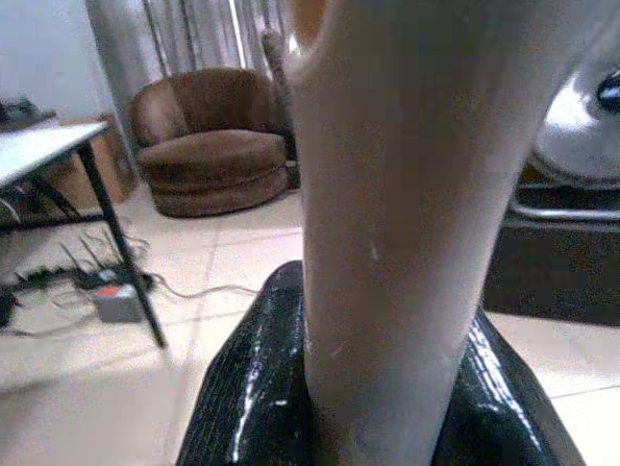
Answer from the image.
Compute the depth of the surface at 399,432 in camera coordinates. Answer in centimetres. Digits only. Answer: 6
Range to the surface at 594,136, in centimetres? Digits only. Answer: 93
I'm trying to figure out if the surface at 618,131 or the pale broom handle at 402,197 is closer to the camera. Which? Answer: pale broom handle at 402,197
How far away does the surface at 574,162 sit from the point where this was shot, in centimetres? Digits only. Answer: 96
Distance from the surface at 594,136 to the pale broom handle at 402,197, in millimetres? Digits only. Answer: 1108
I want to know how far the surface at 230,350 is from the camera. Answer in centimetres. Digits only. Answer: 6
